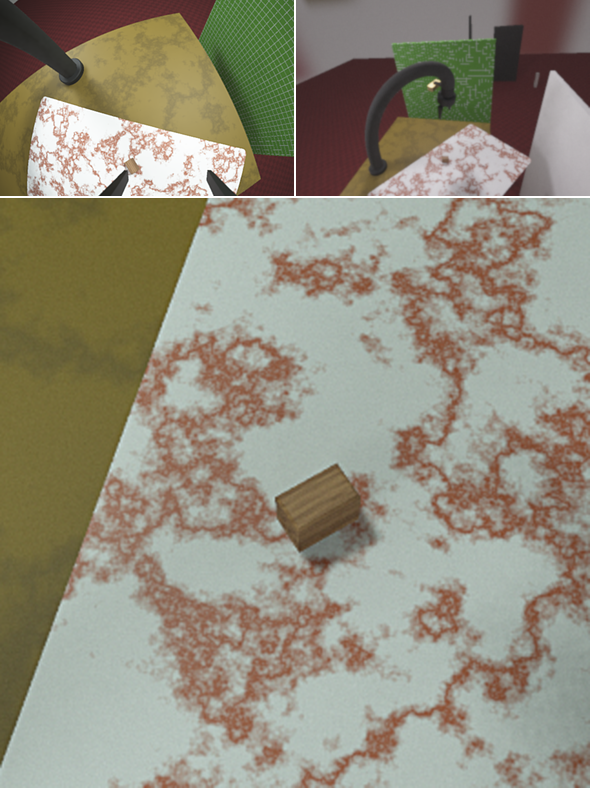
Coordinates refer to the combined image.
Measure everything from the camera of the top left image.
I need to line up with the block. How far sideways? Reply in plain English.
The lateral move that lines the hand up with the block is 8.6 centimetres to the left.
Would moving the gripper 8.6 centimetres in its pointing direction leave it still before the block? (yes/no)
Yes
